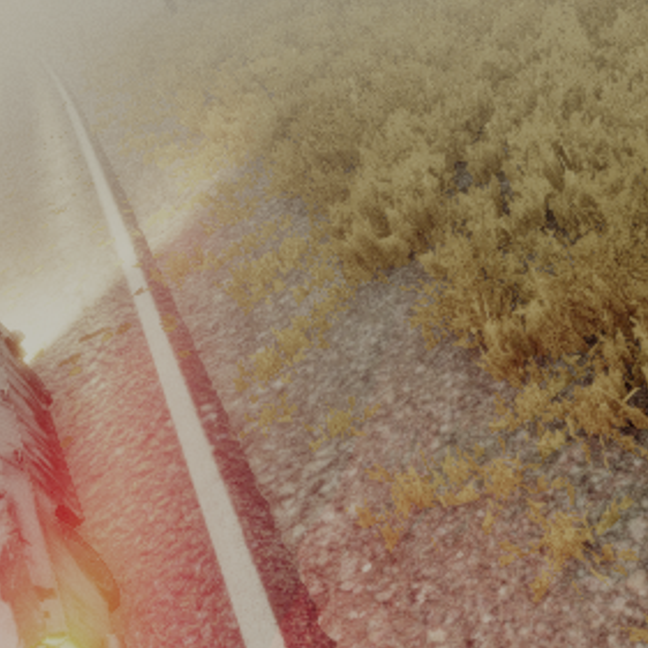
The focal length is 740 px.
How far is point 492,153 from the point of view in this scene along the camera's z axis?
20.1 feet

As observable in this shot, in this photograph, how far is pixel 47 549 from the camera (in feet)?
11.2

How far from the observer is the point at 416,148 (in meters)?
6.26

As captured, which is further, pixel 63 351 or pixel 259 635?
pixel 63 351

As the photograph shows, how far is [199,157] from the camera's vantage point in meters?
10.6

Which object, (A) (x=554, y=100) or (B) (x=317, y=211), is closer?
(A) (x=554, y=100)

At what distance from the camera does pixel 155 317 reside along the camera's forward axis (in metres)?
6.97

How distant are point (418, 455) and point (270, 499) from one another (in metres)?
0.93

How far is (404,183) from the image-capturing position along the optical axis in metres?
6.01

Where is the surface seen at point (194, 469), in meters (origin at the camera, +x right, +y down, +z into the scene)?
(-0.79, 0.90, 4.84)

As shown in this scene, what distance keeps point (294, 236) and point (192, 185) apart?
3.53 meters

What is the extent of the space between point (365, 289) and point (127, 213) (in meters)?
5.48

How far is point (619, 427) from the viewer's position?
357cm

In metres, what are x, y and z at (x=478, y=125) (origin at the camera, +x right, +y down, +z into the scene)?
(1.53, -1.95, 7.00)

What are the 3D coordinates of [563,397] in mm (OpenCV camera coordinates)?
(1308, 391, 3906)

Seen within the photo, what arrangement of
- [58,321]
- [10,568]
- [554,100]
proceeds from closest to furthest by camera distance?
[10,568], [554,100], [58,321]

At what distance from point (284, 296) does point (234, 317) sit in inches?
19.4

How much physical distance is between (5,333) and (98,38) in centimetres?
2829

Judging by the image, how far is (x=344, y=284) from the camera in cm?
588

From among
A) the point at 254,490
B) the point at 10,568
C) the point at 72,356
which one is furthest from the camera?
the point at 72,356

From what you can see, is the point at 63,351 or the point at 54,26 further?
the point at 54,26

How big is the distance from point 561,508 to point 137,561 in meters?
2.41

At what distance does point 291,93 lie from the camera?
33.7 feet
